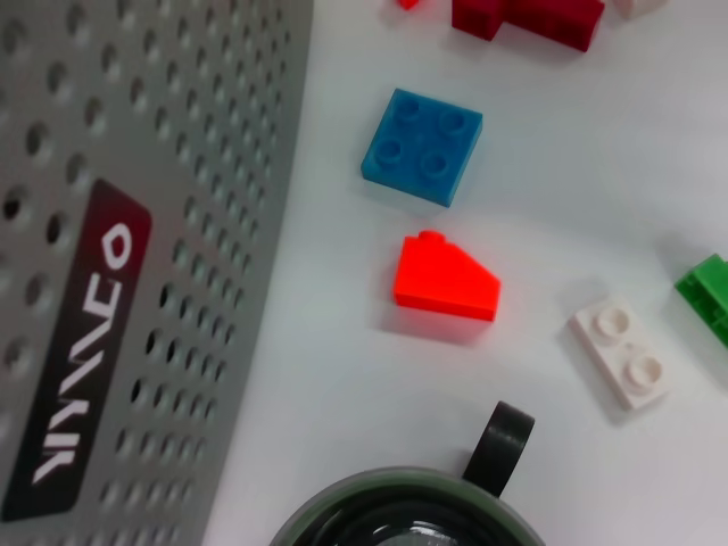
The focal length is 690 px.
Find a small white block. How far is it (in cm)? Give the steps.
Position in the image: (607, 327)
Endpoints: (593, 305), (655, 399)
Size in the image = √((655 − 593)² + (399 − 305)²) = 113 px
True size ≈ 3.1 cm
Depth = focal length × true size / size in the image = 690 × 3.1 / 113 = 18.9 cm
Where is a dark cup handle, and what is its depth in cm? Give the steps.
Position in the image: (502, 444)
Endpoints: (480, 439), (518, 458)
Size in the image = √((518 − 480)² + (458 − 439)²) = 42 px
True size ≈ 1.0 cm
Depth = focal length × true size / size in the image = 690 × 1.0 / 42 = 16.4 cm
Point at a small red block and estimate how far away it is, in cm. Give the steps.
Position in the image: (440, 279)
Endpoints: (399, 265), (499, 284)
Size in the image = √((499 − 399)² + (284 − 265)²) = 102 px
True size ≈ 3.1 cm
Depth = focal length × true size / size in the image = 690 × 3.1 / 102 = 21.0 cm
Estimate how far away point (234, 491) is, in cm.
21.5
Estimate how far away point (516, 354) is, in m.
0.216
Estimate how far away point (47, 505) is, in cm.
11.9
